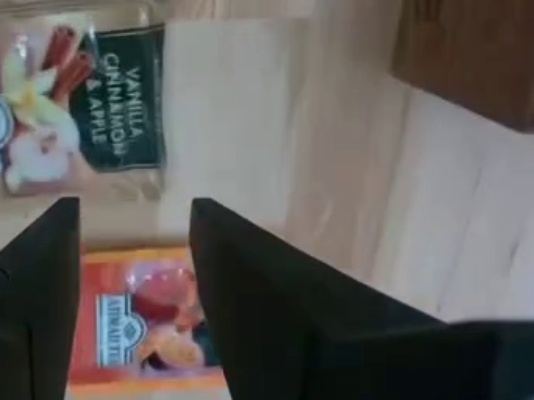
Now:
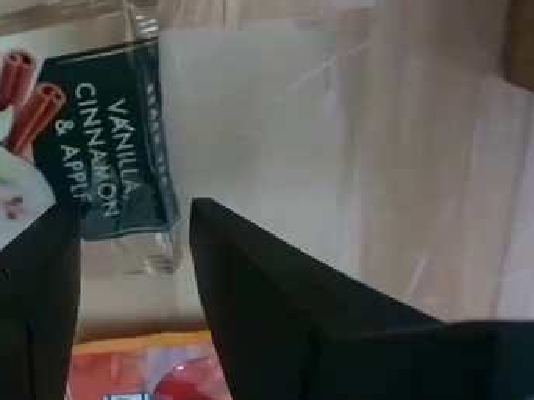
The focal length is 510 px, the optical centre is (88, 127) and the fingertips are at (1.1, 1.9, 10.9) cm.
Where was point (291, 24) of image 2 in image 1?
[258, 24]
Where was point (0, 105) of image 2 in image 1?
[47, 65]
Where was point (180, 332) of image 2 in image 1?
[159, 248]
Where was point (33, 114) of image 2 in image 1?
[71, 74]
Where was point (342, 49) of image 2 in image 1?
[291, 46]
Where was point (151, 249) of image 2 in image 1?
[144, 181]
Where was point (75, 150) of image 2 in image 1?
[99, 102]
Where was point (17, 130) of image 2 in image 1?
[59, 85]
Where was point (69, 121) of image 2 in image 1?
[97, 80]
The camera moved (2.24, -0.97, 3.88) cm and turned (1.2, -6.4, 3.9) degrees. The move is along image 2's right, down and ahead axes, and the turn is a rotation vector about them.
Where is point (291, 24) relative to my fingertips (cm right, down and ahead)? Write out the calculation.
Same point in image 1: (258, 24)
Lens distortion: small
With the camera's turn undone = (258, 24) rotated by (-1.2, 6.4, -3.9) degrees = (316, 17)
Parallax in x = 316 - 291 = 25 px
Pixels from centre = 316 - 88 = 228 px
Depth = (focal length × move right - pixels from centre × move ahead) / parallax = (510 × 2.24 - 228 × 3.88) / 25 = (1142.4 - 884.64) / 25 = 257.76 / 25 = 10.3 cm
Right of the camera = (x - centre x) × depth / focal length = (291 - 88) × 10.3 / 510 = 4.1 cm
Down from the camera = (y - centre y) × depth / focal length = (24 - 127) × 10.3 / 510 = -2.1 cm
Offset = (right, down, depth) - fingertips = (4.1, -2.1, 10.3) - (1.1, 1.9, 10.9) = (3.0, -4.0, -0.6) cm
If I closed now, would that point be between the fingertips? no
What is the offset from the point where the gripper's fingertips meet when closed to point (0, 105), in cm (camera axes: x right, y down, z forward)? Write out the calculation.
Same point in image 1: (47, 65)
Lens distortion: small
With the camera's turn undone = (47, 65) rotated by (-1.2, 6.4, -3.9) degrees = (100, 77)
Parallax in x = 100 - 0 = 100 px
Pixels from centre = 100 - 88 = 12 px
Depth = (focal length × move right - pixels from centre × move ahead) / parallax = (510 × 2.24 - 12 × 3.88) / 100 = (1142.4 - 46.56) / 100 = 1095.84 / 100 = 11.0 cm
Right of the camera = (x - centre x) × depth / focal length = (0 - 88) × 11.0 / 510 = -1.9 cm
Down from the camera = (y - centre y) × depth / focal length = (105 - 127) × 11.0 / 510 = -0.5 cm
Offset = (right, down, depth) - fingertips = (-1.9, -0.5, 11.0) - (1.1, 1.9, 10.9) = (-3.0, -2.4, 0.1) cm
If I closed now, would that point be between the fingertips? no
